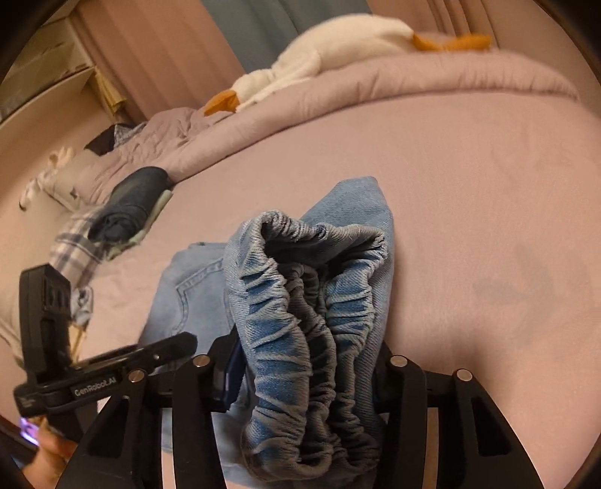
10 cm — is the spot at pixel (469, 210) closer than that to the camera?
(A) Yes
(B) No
B
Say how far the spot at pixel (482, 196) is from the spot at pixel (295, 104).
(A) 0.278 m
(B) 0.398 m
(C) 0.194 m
B
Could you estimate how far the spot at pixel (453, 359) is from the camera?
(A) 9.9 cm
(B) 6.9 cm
A
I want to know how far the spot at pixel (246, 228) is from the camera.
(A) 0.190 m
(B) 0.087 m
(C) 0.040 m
B
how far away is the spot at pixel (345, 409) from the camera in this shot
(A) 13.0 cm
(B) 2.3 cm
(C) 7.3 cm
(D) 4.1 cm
C
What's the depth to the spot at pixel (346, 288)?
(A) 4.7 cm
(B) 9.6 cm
B
